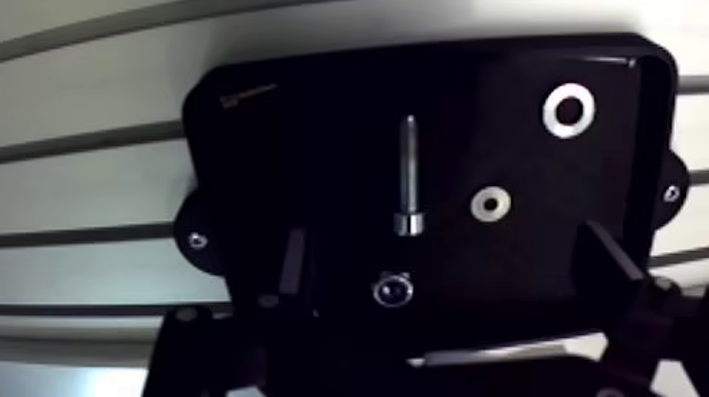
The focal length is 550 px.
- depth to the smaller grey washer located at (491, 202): 23.7 centimeters
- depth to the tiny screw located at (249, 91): 20.6 centimeters
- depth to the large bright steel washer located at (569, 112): 21.6 centimeters
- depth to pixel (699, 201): 24.6 centimeters
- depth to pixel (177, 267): 26.3 centimeters
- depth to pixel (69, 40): 20.9 centimeters
